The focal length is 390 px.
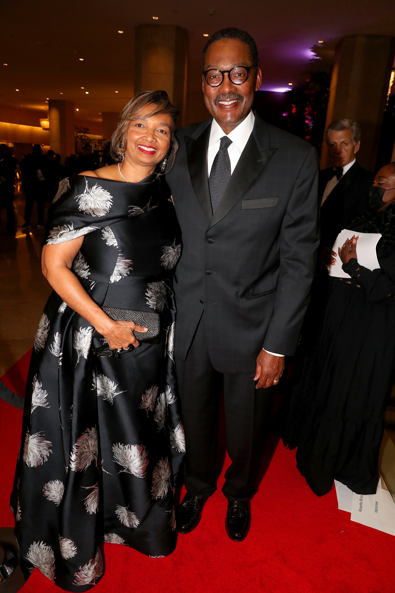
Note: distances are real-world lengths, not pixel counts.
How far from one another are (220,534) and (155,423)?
672 mm

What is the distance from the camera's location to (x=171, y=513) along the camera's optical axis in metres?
1.69

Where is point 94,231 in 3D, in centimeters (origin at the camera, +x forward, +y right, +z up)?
(138, -36, 23)

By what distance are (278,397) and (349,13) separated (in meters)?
6.17

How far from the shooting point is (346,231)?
80.9 inches

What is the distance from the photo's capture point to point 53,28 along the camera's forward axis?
7836 mm

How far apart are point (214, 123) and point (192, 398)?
118 cm

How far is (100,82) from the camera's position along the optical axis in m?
12.9

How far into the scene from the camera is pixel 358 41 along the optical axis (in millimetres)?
6789

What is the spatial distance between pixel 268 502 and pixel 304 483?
0.91 feet

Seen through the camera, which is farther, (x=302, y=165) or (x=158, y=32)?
(x=158, y=32)

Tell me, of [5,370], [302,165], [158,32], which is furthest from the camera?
[158,32]

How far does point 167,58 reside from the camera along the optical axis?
23.0ft

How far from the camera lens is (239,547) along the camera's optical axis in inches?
69.3

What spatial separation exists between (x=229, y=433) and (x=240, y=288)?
0.72 meters

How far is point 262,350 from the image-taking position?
1596 mm

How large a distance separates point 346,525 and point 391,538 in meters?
0.21

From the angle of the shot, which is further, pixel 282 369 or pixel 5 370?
pixel 5 370

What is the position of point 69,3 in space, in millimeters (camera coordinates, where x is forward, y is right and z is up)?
(6473, -2125, 4845)

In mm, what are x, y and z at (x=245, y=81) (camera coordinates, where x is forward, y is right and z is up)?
(1414, 173, 778)

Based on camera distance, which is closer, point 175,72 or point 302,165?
point 302,165

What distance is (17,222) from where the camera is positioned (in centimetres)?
939

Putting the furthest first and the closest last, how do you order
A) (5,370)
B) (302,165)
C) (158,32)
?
(158,32) > (5,370) > (302,165)
